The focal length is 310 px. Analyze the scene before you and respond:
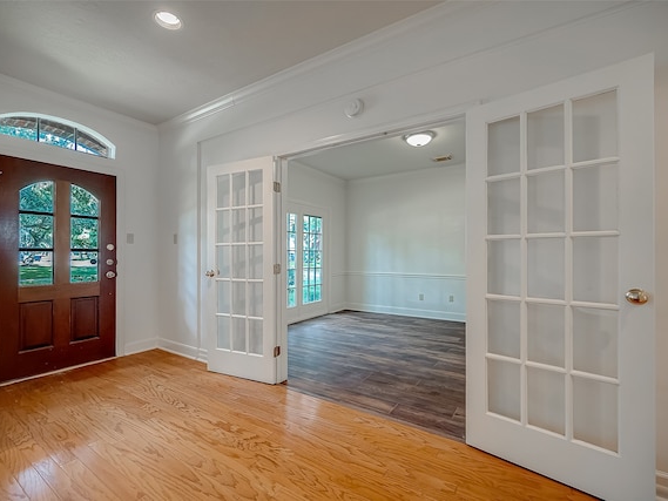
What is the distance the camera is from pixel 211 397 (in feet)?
8.25

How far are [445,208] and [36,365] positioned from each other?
5.75 metres

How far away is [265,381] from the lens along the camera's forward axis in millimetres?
2766

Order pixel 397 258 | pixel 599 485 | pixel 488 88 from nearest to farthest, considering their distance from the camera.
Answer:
pixel 599 485 → pixel 488 88 → pixel 397 258

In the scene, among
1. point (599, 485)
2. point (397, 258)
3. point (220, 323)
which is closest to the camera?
point (599, 485)

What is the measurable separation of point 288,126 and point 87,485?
107 inches

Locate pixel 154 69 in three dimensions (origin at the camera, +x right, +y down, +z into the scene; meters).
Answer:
(-1.53, -1.54, 2.62)

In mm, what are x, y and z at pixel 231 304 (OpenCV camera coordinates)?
(-980, 518, 2965)

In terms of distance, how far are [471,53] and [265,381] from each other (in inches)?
115

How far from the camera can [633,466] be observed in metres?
1.39

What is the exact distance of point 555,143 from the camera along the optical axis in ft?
5.41

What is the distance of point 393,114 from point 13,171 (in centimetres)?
336

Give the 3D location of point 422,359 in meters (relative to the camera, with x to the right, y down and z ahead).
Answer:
(0.96, 1.20, 3.40)

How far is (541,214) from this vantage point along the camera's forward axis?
1.68m

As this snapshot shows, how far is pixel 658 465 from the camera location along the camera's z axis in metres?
1.50

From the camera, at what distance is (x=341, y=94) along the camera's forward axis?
8.04ft

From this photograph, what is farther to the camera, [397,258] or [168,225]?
[397,258]

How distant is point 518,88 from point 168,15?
2.25 meters

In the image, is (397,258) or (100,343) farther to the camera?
(397,258)

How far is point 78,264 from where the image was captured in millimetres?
3155

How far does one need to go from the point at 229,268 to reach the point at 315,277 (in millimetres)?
3056

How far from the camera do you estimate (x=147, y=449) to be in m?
1.82

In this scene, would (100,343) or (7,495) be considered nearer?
(7,495)
